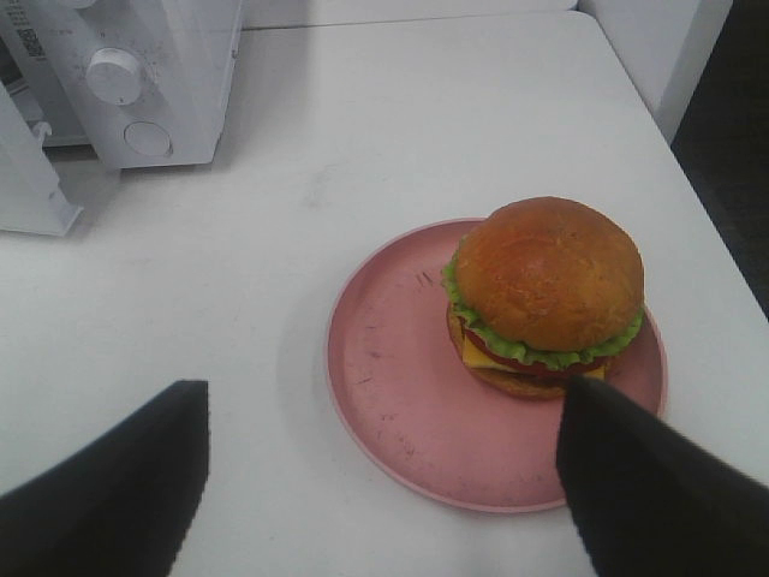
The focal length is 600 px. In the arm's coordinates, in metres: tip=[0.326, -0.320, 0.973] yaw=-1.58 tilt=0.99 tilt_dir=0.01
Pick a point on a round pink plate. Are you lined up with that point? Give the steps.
Round pink plate: at (397, 385)
Spot straight below the gripper: below the image
Gap right in the image: about 0.007 m
Gap up in the image: about 0.116 m
Image right, in the arm's axes = (cos(yaw), sin(yaw)) = (cos(-1.58), sin(-1.58)) = (-0.009, -1.000)
Image up, in the arm's axes = (-sin(yaw), cos(yaw)) = (1.000, -0.009)
Move = gap right * image right + gap up * image up = 0.007 * (-0.009, -1.000) + 0.116 * (1.000, -0.009) = (0.116, -0.008) m
Target = tip + move = (0.326, -0.320) + (0.116, -0.008) = (0.442, -0.328) m
Distance to move = sqrt(0.116^2 + (-0.008)^2) = 0.116 m
Lined up (within 0.02 m)? 0.116 >= 0.02, so no
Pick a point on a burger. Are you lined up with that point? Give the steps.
Burger: at (547, 295)
Spot straight below the gripper: below the image
Gap right in the image: about 0.086 m
Gap up in the image: about 0.127 m
Image right, in the arm's axes = (cos(yaw), sin(yaw)) = (cos(-1.58), sin(-1.58)) = (-0.009, -1.000)
Image up, in the arm's axes = (-sin(yaw), cos(yaw)) = (1.000, -0.009)
Move = gap right * image right + gap up * image up = 0.086 * (-0.009, -1.000) + 0.127 * (1.000, -0.009) = (0.126, -0.087) m
Target = tip + move = (0.326, -0.320) + (0.126, -0.087) = (0.452, -0.407) m
Distance to move = sqrt(0.126^2 + (-0.087)^2) = 0.153 m
Lined up (within 0.02 m)? 0.153 >= 0.02, so no
